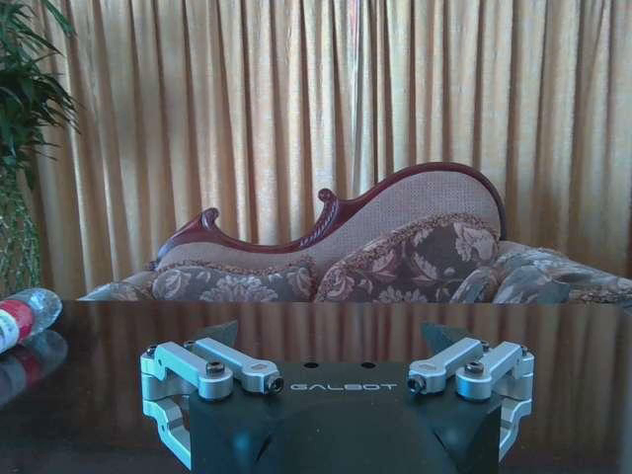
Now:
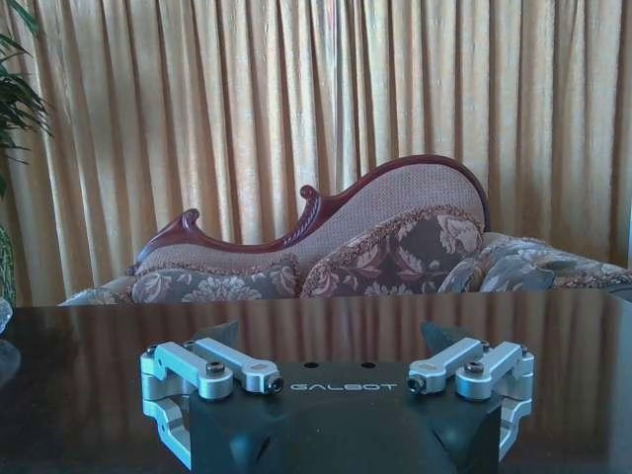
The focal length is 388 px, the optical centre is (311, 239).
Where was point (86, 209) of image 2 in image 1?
[108, 205]
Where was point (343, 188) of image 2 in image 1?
[360, 192]
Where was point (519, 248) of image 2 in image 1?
[535, 258]
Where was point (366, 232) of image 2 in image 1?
[383, 237]
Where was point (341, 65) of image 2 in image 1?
[362, 70]
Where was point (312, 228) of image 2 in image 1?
[329, 231]
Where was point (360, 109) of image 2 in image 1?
[380, 114]
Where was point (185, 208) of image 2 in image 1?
[204, 207]
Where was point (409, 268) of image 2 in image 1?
[424, 274]
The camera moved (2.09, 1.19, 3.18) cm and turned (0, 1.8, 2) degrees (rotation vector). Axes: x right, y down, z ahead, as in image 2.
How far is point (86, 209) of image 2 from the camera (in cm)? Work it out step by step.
Same point in image 1: (108, 205)
Lens distortion: small
Without the rotation = (108, 205) rotated by (0, -1.8, -2) degrees = (91, 212)
Parallax in x = 91 - 86 = 5 px, too small to triangulate
Estimated depth ≈ 237.5 cm
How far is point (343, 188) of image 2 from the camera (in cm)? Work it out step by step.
Same point in image 1: (360, 192)
Lens distortion: small
Without the rotation = (360, 192) rotated by (0, -1.8, -2) degrees = (346, 191)
Parallax in x = 346 - 343 = 3 px, too small to triangulate
Estimated depth ≈ 226.2 cm
